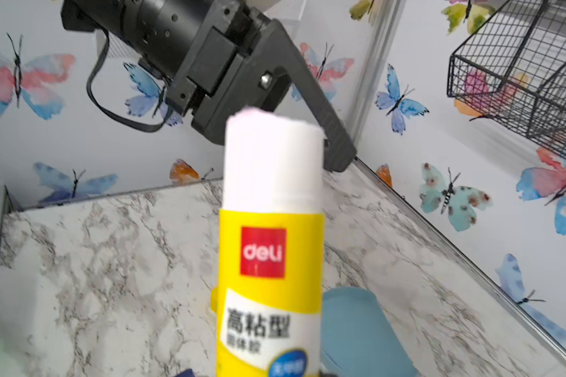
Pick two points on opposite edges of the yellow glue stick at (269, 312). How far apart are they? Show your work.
Physical span ≈ 2.0 cm
Endpoints: (217, 311), (319, 314)
Span in pixels = √((319 - 217)² + (314 - 311)²) = 102 px
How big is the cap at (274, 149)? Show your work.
Physical span ≈ 1.8 cm
Endpoints: (272, 212), (276, 114)
Span in pixels = √((276 - 272)² + (212 - 114)²) = 98 px
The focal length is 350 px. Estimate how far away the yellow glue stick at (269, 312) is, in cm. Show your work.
Distance = focal length × physical span / span in pixels = 350 × 2.0 / 102 = 6.9 cm
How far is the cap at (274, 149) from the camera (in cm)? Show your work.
Distance = focal length × physical span / span in pixels = 350 × 1.8 / 98 = 6.4 cm
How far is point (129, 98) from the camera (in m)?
0.630
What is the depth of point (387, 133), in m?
0.799
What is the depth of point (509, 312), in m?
0.564
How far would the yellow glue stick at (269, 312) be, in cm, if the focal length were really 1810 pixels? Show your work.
Distance = focal length × physical span / span in pixels = 1810 × 2.0 / 102 = 35.5 cm
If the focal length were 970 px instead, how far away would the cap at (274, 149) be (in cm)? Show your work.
Distance = focal length × physical span / span in pixels = 970 × 1.8 / 98 = 17.8 cm
